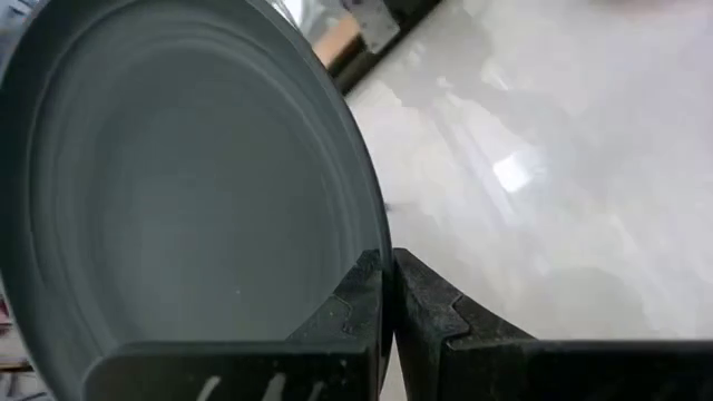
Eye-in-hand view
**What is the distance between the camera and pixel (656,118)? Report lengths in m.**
Around 0.279 m.

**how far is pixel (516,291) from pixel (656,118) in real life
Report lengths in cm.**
Close to 17.6 cm.

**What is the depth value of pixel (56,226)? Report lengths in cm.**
It's 18.8 cm away.

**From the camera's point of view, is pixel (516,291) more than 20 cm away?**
yes

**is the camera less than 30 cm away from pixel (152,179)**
yes

